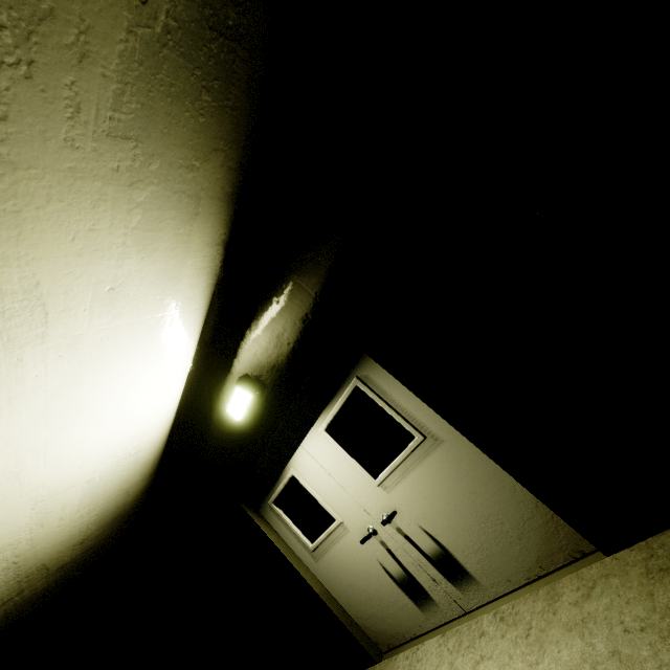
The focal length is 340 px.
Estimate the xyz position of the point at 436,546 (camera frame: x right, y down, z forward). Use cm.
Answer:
(92, 194, 306)

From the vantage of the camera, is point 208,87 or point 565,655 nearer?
point 208,87

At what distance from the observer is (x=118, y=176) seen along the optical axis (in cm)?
179

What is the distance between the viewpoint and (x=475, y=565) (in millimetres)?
2889

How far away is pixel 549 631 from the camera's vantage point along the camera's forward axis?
218 centimetres

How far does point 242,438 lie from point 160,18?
12.0ft

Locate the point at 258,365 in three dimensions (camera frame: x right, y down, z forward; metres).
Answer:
(-0.81, 0.32, 3.51)

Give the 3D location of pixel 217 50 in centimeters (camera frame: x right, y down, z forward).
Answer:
(-62, -149, 175)

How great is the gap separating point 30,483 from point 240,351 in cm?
203

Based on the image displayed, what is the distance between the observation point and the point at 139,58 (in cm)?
153

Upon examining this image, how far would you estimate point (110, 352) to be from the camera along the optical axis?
8.34 ft

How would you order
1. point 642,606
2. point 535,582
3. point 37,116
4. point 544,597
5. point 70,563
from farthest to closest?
1. point 70,563
2. point 535,582
3. point 544,597
4. point 642,606
5. point 37,116

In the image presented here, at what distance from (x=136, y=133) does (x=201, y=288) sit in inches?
51.5

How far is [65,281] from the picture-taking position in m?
1.93

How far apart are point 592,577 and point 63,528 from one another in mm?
4917

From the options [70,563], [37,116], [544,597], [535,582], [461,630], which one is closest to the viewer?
[37,116]

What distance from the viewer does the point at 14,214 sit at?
1.55 metres

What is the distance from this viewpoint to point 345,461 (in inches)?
133

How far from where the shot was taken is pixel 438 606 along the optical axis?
127 inches

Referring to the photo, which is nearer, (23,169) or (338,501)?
(23,169)

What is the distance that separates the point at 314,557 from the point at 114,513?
2.70 meters

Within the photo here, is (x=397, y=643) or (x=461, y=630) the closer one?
(x=461, y=630)

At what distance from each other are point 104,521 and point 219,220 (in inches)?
169
